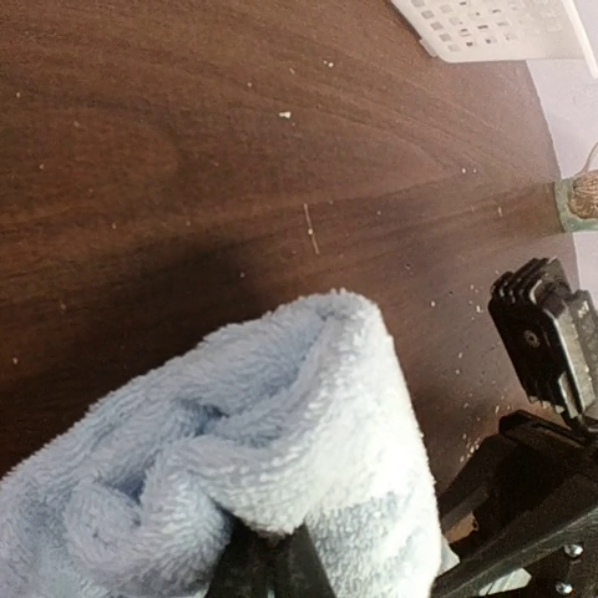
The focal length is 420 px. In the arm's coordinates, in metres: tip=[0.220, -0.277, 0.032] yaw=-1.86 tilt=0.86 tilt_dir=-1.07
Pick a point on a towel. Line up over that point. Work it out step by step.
Towel: at (282, 426)
Going straight down, the gripper lands at: (270, 528)
Gap right in the picture ≈ -0.013 m (measured in the arm's xy plane; from this camera angle, the point appears right of the landing spot)
Gap up in the picture ≈ 0.030 m
Picture right, in the arm's axes = (cos(yaw), sin(yaw)) = (cos(-1.86), sin(-1.86)) = (-0.285, -0.958)
Picture up, in the arm's axes = (-sin(yaw), cos(yaw)) = (0.958, -0.285)
Move = gap right × picture right + gap up × picture up = -0.013 × (-0.285, -0.958) + 0.030 × (0.958, -0.285) = (0.032, 0.004) m
Goal = tip + move = (0.220, -0.277) + (0.032, 0.004) = (0.252, -0.273) m
Length of the move = √(0.032² + 0.004²) = 0.032 m
Lined up before moving (within 0.02 m)? 0.032 ≥ 0.02, so no
